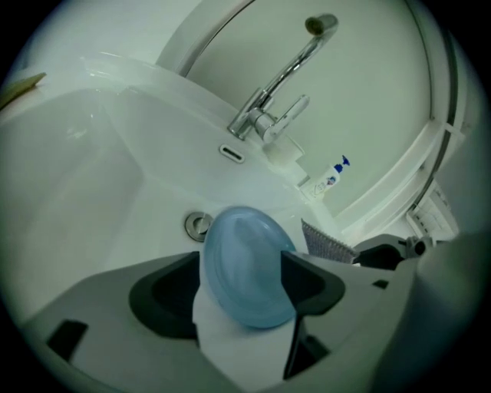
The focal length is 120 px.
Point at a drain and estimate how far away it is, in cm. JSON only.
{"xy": [198, 221], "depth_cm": 21.4}
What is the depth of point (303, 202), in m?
0.35
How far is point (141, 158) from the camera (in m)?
0.16
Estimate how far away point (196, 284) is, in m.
0.08
